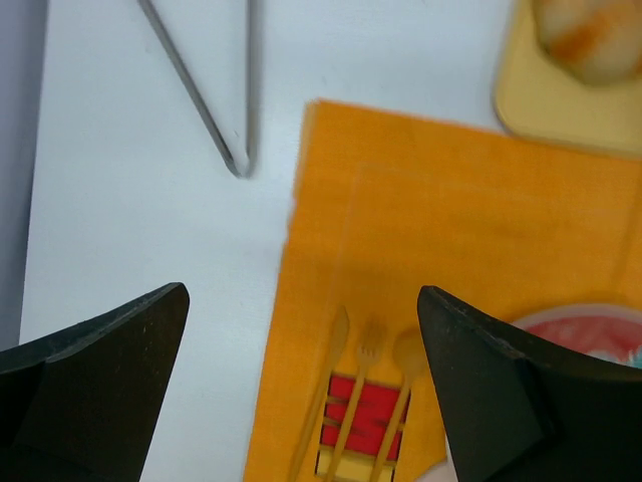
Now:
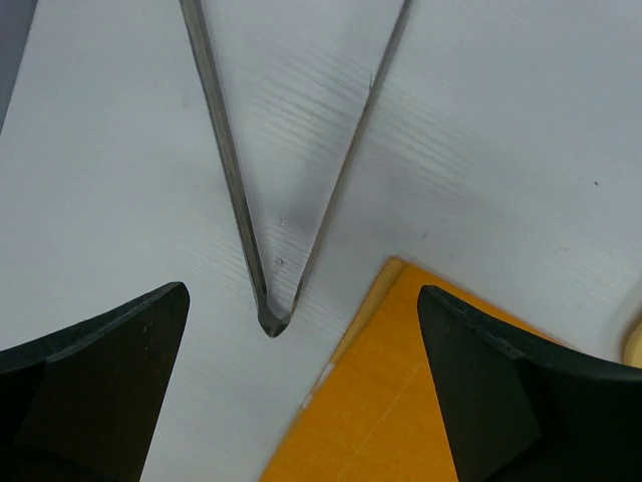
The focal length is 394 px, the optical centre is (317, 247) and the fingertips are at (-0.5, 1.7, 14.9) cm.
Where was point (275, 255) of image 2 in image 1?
[231, 132]
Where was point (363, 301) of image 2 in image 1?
[301, 142]
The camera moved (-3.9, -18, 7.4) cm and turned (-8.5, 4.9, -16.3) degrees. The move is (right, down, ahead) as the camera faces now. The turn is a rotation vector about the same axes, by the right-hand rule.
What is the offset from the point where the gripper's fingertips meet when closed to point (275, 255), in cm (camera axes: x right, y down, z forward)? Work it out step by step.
In image 1: (231, 132)
Lens distortion: small
With the camera's turn undone = (231, 132) rotated by (8.5, -4.9, 16.3) degrees = (237, 36)
Parallax in y = 36 − 255 = -219 px
Pixels from centre = 36 − 247 = -211 px
Depth = (focal length × move down − pixels from centre × move ahead) ÷ parallax = (394 × (-18) − (-211) × 7.4) ÷ (-219) = (-7092 − (-1561.4)) ÷ (-219) = -5530.6 ÷ (-219) = 25.3 cm
Right of the camera = (x − centre x) × depth ÷ focal length = (275 − 317) × 25.3 ÷ 394 = -2.7 cm
Down from the camera = (y − centre y) × depth ÷ focal length = (255 − 247) × 25.3 ÷ 394 = 0.5 cm
From the fingertips = (right, down, depth) − fingertips = (-2.7, 0.5, 25.3) − (-0.5, 1.7, 14.9) = (-2.2, -1.2, 10.4) cm
Would the fingertips close on that exact spot? no
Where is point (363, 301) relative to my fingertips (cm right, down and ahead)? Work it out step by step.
In image 1: (301, 142)
Lens distortion: small
With the camera's turn undone = (301, 142) rotated by (8.5, -4.9, 16.3) degrees = (306, 71)
Parallax in y = 71 − 301 = -230 px
Pixels from centre = 71 − 247 = -176 px
Depth = (focal length × move down − pixels from centre × move ahead) ÷ parallax = (394 × (-18) − (-176) × 7.4) ÷ (-230) = (-7092 − (-1302.4)) ÷ (-230) = -5789.6 ÷ (-230) = 25.2 cm
Right of the camera = (x − centre x) × depth ÷ focal length = (363 − 317) × 25.2 ÷ 394 = 2.9 cm
Down from the camera = (y − centre y) × depth ÷ focal length = (301 − 247) × 25.2 ÷ 394 = 3.5 cm
From the fingertips = (right, down, depth) − fingertips = (2.9, 3.5, 25.2) − (-0.5, 1.7, 14.9) = (3.4, 1.8, 10.3) cm
Would the fingertips close on that exact spot? no
